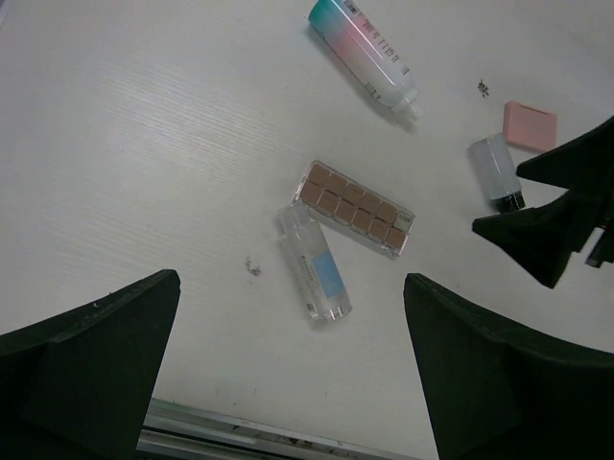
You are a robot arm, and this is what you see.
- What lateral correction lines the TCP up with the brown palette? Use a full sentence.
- The sideways correction needed to align the end effector with the brown palette is 0.058 m to the right.
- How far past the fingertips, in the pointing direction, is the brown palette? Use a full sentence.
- Measured along the approach axis, the fingertips are short of the brown palette by 0.187 m.
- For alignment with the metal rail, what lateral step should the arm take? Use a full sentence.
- The lateral shift required before the jaws line up with the metal rail is 0.055 m to the left.
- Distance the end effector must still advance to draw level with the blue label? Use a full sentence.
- To be level with the blue label, the gripper must still advance 0.117 m.
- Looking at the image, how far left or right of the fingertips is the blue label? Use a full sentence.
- The side offset from the fingertips to the blue label works out to 0.016 m to the right.
